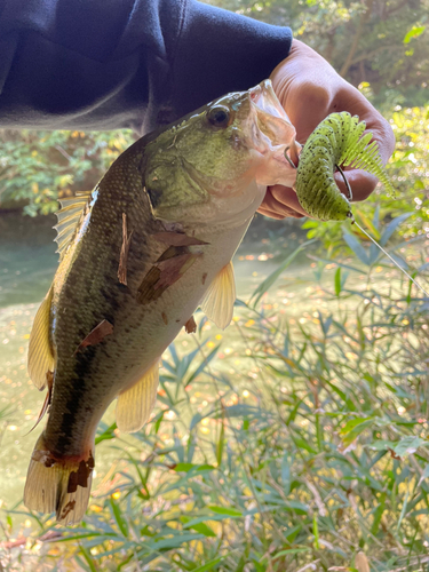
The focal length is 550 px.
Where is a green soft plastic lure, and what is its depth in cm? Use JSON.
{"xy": [330, 157], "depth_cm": 29.1}
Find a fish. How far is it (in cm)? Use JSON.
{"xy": [144, 276], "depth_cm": 36.8}
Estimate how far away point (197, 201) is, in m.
0.367
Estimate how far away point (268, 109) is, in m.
0.348
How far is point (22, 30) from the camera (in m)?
0.370
